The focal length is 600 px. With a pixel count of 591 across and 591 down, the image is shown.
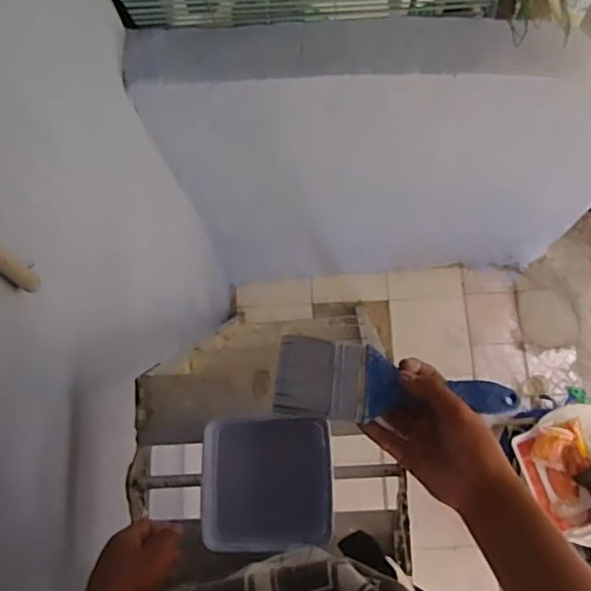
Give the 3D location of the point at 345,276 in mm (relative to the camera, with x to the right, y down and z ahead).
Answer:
(171, -65, 2040)

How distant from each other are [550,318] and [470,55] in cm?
127.2

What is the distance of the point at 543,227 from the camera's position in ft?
5.858

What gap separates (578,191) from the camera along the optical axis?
1.549m

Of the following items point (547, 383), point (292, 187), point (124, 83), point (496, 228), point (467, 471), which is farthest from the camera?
point (547, 383)

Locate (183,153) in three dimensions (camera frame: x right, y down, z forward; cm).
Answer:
(-23.9, -30.5, 127.5)

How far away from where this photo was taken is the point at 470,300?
2.084 m

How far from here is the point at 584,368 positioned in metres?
2.064

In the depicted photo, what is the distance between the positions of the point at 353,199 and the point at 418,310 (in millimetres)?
606

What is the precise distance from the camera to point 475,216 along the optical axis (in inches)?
68.04

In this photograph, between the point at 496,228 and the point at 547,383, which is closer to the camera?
the point at 496,228

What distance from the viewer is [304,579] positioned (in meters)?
0.409

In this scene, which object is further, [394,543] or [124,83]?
[124,83]

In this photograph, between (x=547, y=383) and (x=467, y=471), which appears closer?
(x=467, y=471)

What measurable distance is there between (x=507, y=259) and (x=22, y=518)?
67.33 inches

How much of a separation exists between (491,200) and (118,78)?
1060 millimetres

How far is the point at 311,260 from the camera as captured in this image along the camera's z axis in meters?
1.953

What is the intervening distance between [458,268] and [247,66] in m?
1.229

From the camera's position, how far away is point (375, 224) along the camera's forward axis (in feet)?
5.754

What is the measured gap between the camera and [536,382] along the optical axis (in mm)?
2009

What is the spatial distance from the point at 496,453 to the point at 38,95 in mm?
716

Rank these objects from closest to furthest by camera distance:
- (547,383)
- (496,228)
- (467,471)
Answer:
1. (467,471)
2. (496,228)
3. (547,383)

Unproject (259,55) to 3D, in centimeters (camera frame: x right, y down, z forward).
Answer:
(-6.6, -43.6, 107.1)
